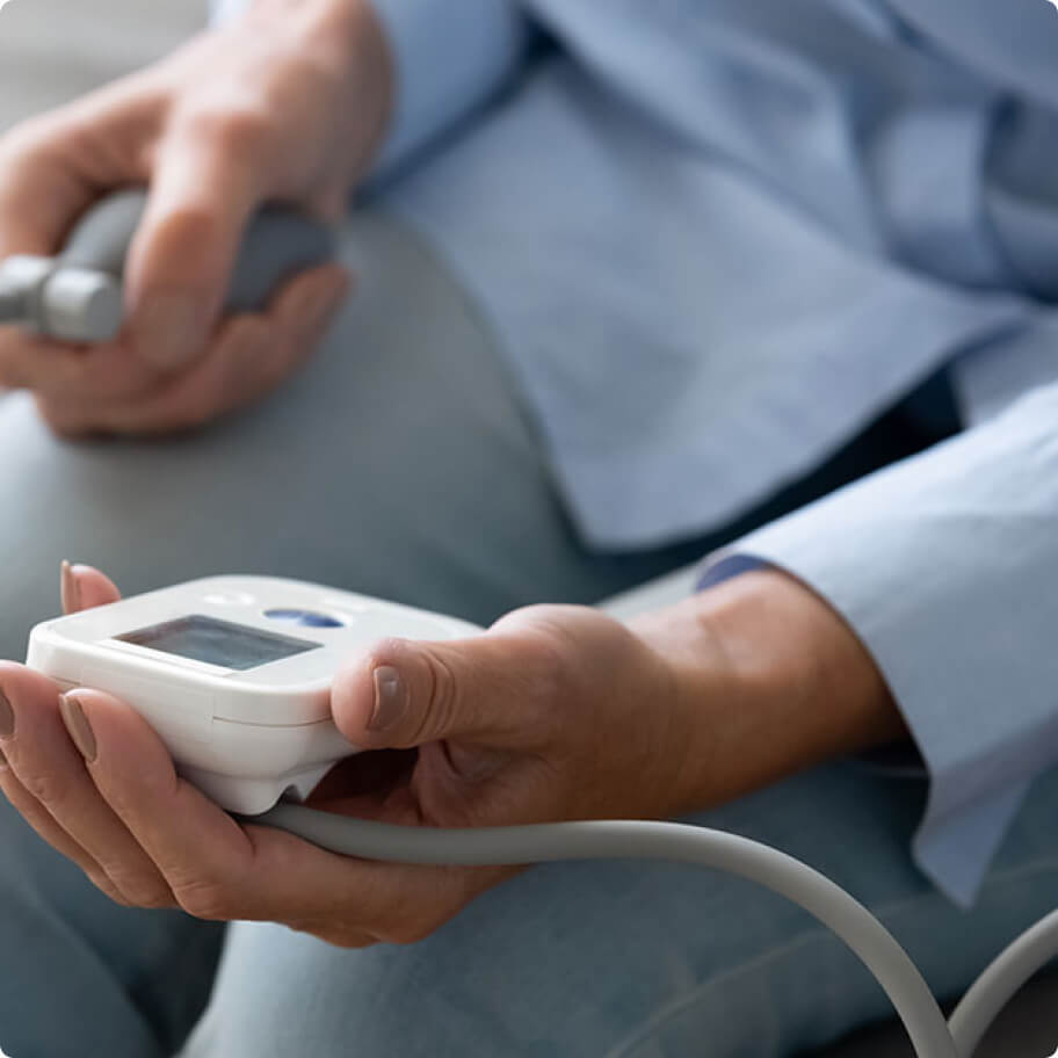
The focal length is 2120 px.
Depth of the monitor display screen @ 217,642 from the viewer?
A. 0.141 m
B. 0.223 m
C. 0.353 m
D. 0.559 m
D
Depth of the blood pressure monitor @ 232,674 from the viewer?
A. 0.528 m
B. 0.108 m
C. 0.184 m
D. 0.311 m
A
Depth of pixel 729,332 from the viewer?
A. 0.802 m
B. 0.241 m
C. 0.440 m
A
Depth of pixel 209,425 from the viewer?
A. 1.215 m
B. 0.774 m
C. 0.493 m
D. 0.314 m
B
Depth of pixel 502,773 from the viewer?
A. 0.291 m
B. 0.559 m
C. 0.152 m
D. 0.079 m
B
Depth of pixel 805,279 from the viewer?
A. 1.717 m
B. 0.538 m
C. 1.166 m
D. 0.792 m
D
